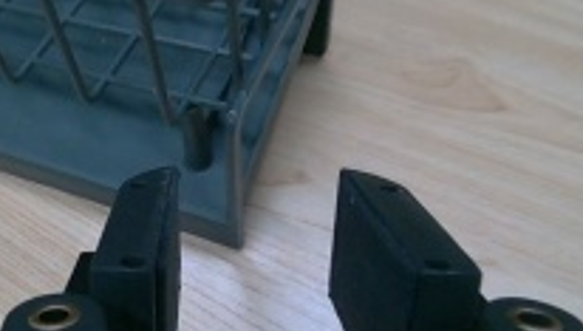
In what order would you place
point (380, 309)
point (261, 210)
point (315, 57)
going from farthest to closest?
point (315, 57) > point (261, 210) > point (380, 309)

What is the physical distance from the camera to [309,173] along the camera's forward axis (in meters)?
0.21

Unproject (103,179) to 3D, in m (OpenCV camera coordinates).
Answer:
(-0.062, 0.005, 0.196)

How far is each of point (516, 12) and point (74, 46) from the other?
17.4 cm

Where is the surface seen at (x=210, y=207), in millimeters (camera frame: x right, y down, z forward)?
(-25, 13, 188)

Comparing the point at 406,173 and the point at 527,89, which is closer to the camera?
the point at 406,173

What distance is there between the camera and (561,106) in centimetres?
23.5

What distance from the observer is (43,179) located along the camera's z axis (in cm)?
20.8

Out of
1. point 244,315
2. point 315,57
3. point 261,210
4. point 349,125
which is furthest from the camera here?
point 315,57

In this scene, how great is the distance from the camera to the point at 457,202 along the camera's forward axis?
0.21m

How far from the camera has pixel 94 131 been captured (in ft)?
0.66

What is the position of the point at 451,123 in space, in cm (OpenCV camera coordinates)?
(5.6, -1.5, 22.9)

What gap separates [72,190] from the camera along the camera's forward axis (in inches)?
8.12

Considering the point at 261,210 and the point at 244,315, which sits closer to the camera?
the point at 244,315

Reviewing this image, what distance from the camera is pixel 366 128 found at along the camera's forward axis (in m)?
0.23

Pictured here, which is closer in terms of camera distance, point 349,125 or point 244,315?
point 244,315

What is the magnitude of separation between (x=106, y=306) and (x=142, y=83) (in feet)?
0.45

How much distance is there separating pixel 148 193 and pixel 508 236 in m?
0.14

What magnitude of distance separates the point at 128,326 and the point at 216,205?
11.4 cm

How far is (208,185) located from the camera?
0.620 feet

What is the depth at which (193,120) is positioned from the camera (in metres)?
0.17

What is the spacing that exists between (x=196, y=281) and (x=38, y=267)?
5.3 cm

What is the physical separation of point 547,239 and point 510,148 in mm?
36
